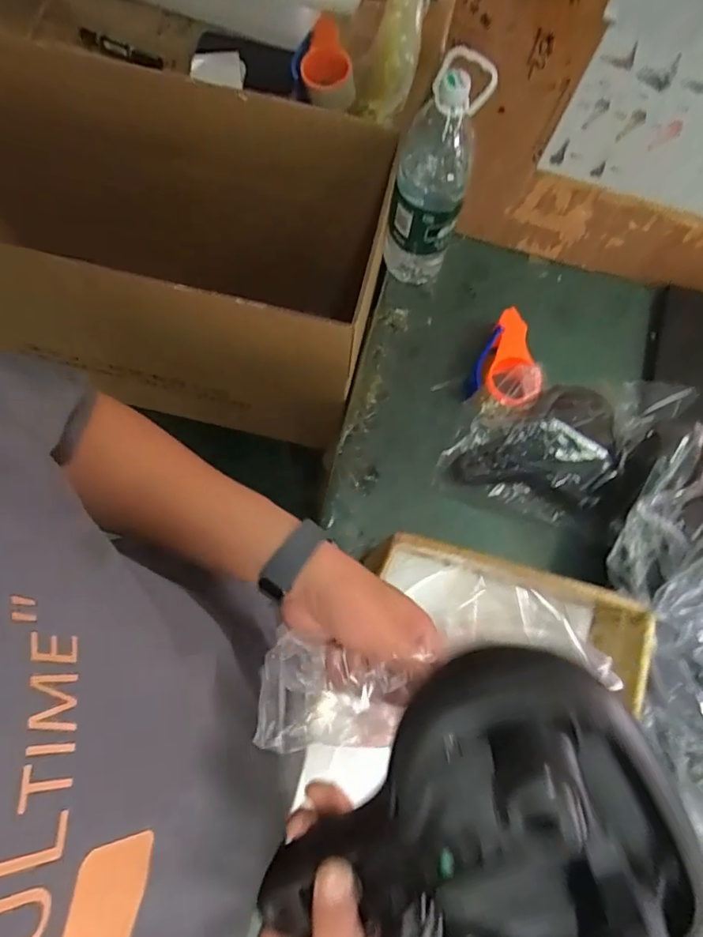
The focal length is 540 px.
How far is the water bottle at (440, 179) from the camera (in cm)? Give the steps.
Edges: (468, 47), (402, 283)
Actual span: about 34.3 cm
Span in pixels = sqrt((468 - 402)^2 + (283 - 47)^2) = 245 px
Distance from the camera = focal length * actual span / span in pixels = 540 * 34.3 / 245 = 75.6 cm
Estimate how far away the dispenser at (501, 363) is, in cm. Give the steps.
Edges: (511, 306), (511, 407)
Actual span: about 15.0 cm
Span in pixels = 407 - 306 = 101 px
Distance from the camera = focal length * actual span / span in pixels = 540 * 15.0 / 101 = 80.2 cm
